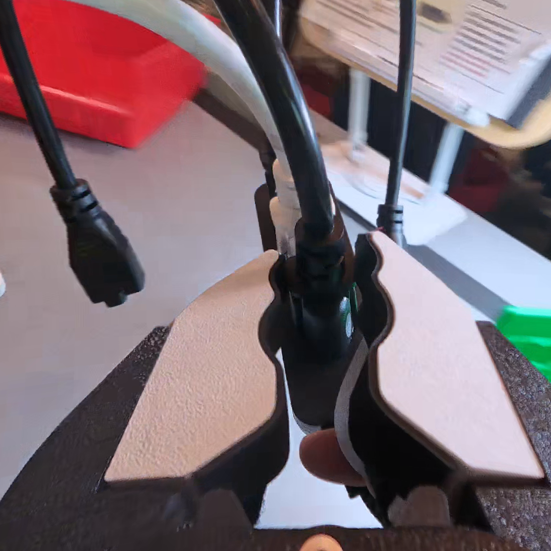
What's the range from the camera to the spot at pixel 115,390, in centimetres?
Maybe 8.2 cm.
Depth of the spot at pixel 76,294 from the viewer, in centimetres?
Somewhere near 34.5 cm.
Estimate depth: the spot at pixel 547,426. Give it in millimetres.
I'd estimate 63 mm.
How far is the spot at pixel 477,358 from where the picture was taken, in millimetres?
77 mm from the camera.
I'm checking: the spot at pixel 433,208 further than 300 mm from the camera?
Yes.
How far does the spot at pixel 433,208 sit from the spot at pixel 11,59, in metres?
Best guess: 0.508 m.
